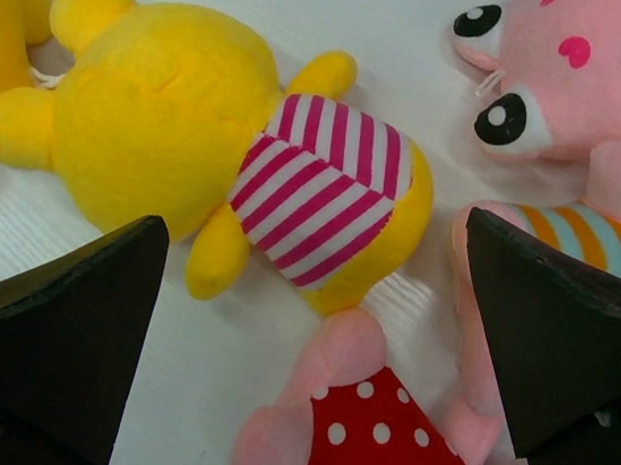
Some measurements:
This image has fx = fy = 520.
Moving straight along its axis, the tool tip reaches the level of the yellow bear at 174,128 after seven centimetres.
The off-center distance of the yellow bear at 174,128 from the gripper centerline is six centimetres left.
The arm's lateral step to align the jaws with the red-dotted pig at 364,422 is two centimetres right.
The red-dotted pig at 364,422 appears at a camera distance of twenty-two centimetres.
